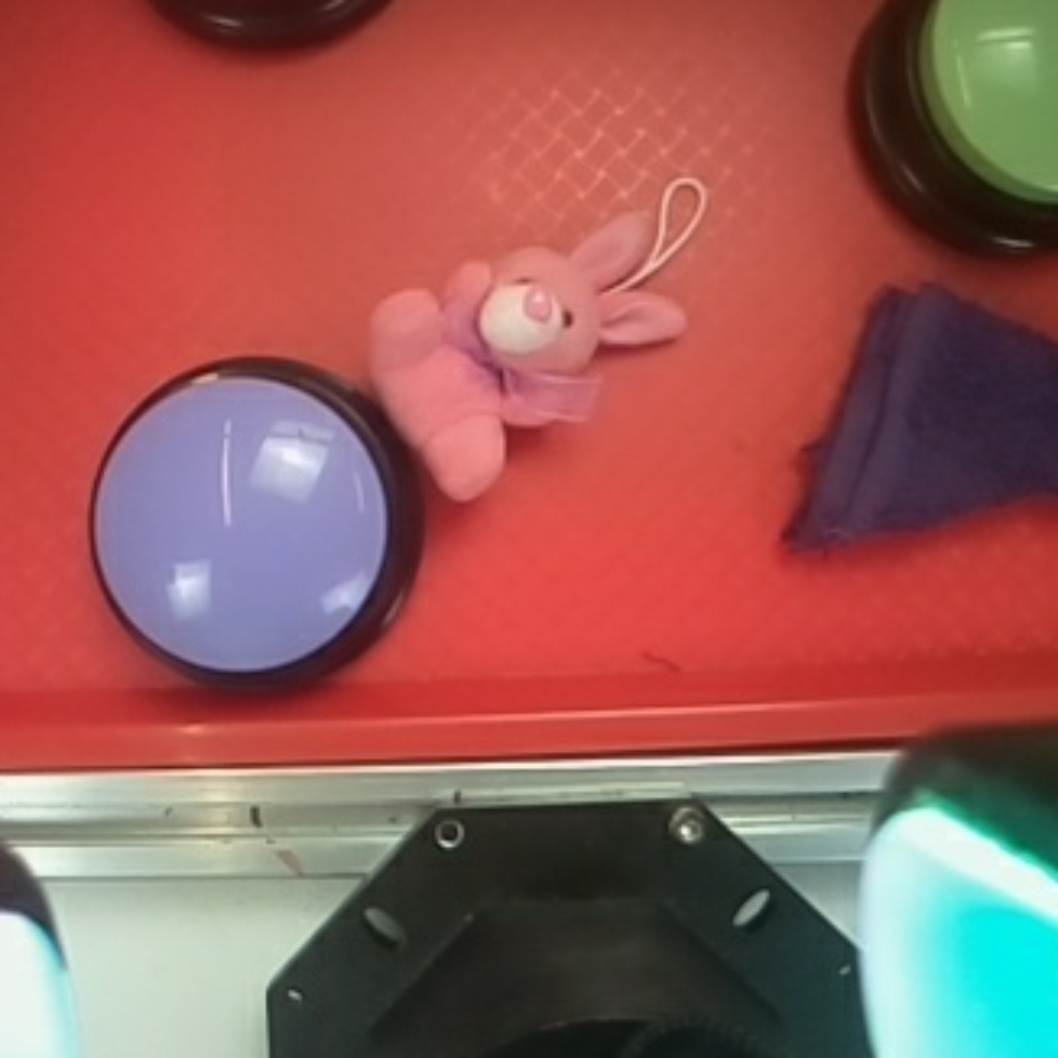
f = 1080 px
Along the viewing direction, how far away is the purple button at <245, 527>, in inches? 10.7 in
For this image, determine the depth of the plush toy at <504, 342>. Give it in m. 0.268 m
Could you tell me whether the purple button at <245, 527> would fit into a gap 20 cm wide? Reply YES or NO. YES
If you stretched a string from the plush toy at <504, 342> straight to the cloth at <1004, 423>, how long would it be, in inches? 5.3 in
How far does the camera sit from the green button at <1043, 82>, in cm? 26.9 cm
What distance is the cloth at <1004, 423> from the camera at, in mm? 281 mm
